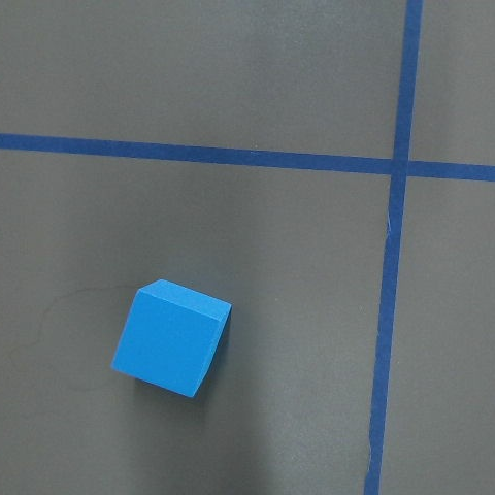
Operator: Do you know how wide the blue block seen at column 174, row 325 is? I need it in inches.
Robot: 2.0
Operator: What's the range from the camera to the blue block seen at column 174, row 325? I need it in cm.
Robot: 27.0
